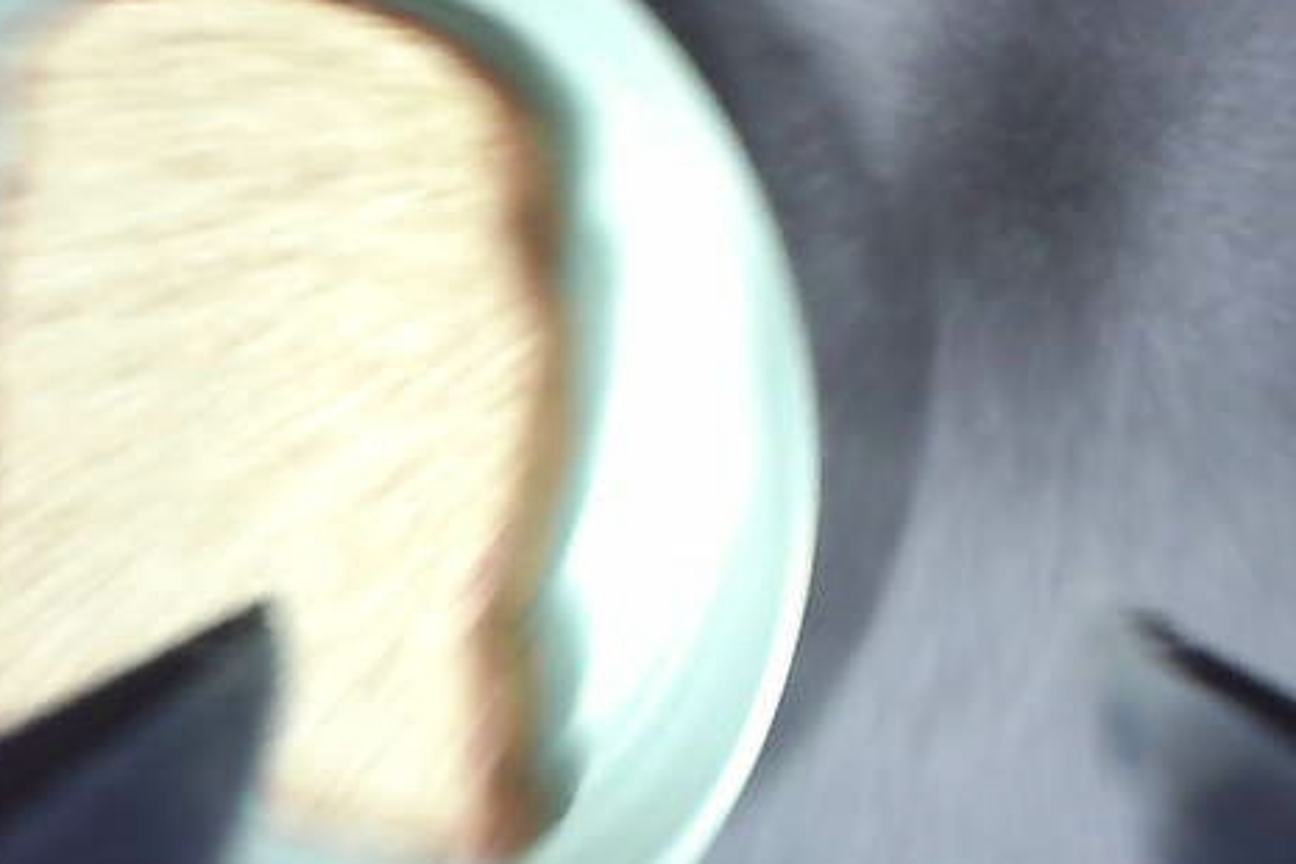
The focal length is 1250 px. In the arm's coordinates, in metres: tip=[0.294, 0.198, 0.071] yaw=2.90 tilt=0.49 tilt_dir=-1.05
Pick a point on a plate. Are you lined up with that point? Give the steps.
Plate: pixel (667, 611)
Going straight down, the gripper lands at: (806, 562)
Gap right in the picture ≈ -0.027 m
Gap up in the picture ≈ -0.013 m
Picture right, in the arm's axes = (cos(yaw), sin(yaw)) = (cos(2.90), sin(2.90)) = (-0.971, 0.239)
Picture up, in the arm's axes = (-sin(yaw), cos(yaw)) = (-0.239, -0.971)
Move = gap right × picture right + gap up × picture up = -0.027 × (-0.971, 0.239) + (-0.013) × (-0.239, -0.971) = (0.029, 0.006) m
New position = tip + move = (0.294, 0.198) + (0.029, 0.006) = (0.323, 0.204) m
Distance to move = √(0.029² + 0.006²) = 0.030 m
Lined up (within 0.02 m)? 0.030 ≥ 0.02, so no
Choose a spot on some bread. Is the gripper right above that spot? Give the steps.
Bread: pixel (260, 349)
Going straight down, the gripper lands at: (806, 562)
Gap right in the picture ≈ -0.086 m
Gap up in the picture ≈ 0.029 m
Picture right, in the arm's axes = (cos(yaw), sin(yaw)) = (cos(2.90), sin(2.90)) = (-0.971, 0.239)
Picture up, in the arm's axes = (-sin(yaw), cos(yaw)) = (-0.239, -0.971)
Move = gap right × picture right + gap up × picture up = -0.086 × (-0.971, 0.239) + 0.029 × (-0.239, -0.971) = (0.077, -0.049) m
New position = tip + move = (0.294, 0.198) + (0.077, -0.049) = (0.371, 0.149) m
Distance to move = √(0.077² + (-0.049)²) = 0.091 m
Lined up (within 0.02 m)? 0.091 ≥ 0.02, so no
